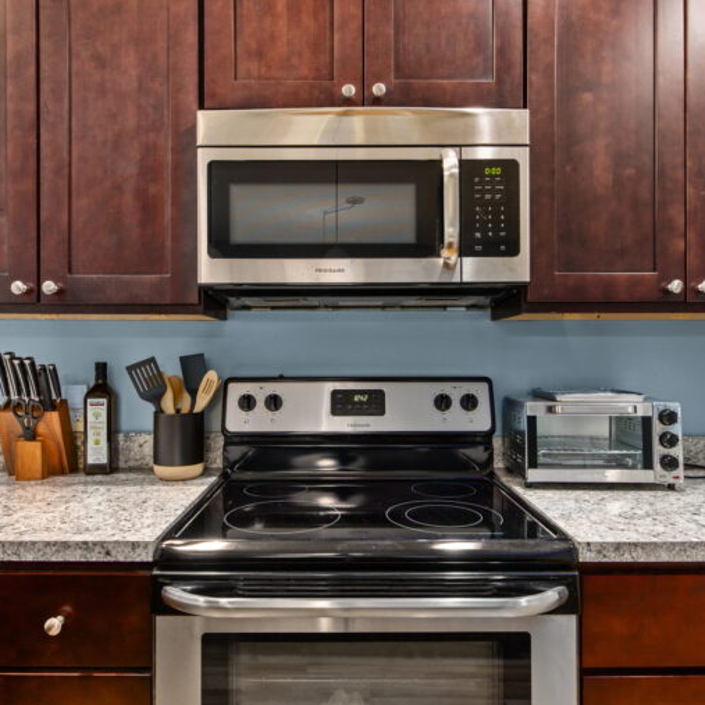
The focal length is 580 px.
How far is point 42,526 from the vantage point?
113cm

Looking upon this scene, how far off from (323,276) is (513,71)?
0.67m

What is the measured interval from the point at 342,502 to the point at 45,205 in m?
1.01

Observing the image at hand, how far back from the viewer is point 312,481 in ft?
5.25

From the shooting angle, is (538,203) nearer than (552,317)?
Yes

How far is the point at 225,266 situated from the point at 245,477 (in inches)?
23.8

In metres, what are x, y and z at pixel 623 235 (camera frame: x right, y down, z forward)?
(0.65, -0.28, 1.41)

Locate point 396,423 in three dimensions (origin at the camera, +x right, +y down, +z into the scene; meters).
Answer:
(0.12, 0.20, 1.63)

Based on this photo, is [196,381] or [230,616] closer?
[230,616]

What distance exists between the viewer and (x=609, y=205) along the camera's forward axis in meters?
1.41

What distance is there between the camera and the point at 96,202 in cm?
140

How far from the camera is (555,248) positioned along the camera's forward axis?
55.3 inches

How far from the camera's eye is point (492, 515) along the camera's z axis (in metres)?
1.27

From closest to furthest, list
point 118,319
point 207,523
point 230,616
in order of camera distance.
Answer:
point 230,616, point 207,523, point 118,319

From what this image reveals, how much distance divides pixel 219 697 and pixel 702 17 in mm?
1826

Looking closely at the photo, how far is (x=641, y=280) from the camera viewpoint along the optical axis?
4.61 ft

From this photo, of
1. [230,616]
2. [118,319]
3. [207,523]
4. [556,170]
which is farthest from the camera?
[118,319]

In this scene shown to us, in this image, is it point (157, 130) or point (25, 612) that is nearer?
point (25, 612)

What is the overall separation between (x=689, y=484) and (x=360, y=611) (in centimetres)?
99

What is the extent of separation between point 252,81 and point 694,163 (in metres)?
1.07

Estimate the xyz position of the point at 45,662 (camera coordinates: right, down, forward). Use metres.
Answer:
(-0.56, 0.56, 1.04)

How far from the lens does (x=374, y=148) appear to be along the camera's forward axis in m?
1.36

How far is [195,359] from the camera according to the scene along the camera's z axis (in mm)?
1691
